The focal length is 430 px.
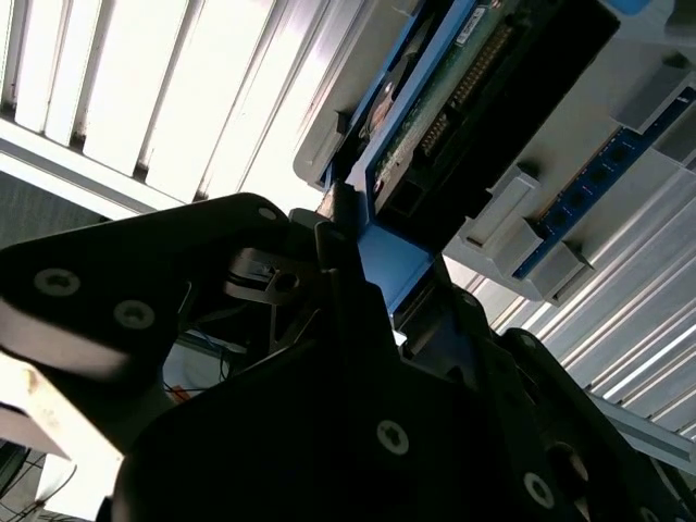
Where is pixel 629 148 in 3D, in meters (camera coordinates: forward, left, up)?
(0.237, -0.157, 0.061)

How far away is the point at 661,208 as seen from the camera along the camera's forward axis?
28.1 cm

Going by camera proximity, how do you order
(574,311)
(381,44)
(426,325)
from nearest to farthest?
(426,325) < (381,44) < (574,311)

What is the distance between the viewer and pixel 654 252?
30.0 centimetres

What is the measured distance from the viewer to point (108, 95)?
24.6cm

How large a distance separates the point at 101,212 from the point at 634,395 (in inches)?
17.90

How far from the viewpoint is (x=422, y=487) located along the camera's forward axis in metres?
0.061

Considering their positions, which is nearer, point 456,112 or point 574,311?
point 456,112

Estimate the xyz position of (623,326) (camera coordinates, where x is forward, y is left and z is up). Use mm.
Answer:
(336, -218, -54)

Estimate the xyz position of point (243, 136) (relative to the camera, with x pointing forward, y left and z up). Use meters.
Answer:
(0.259, 0.063, 0.074)

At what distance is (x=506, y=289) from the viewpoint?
0.316 metres

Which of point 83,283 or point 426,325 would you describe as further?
point 426,325

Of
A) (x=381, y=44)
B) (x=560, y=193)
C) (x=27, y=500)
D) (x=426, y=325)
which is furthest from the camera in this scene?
(x=27, y=500)

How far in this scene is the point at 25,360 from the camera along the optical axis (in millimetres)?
65

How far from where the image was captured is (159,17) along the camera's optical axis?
0.225 m

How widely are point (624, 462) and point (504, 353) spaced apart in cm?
3.0

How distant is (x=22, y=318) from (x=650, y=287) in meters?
0.373

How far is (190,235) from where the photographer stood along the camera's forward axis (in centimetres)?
9.2

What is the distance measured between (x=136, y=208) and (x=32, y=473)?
2.026 meters

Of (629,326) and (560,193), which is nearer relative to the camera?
(560,193)

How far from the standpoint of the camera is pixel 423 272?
0.410 feet

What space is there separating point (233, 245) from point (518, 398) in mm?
68

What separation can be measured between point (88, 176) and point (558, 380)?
0.940 feet
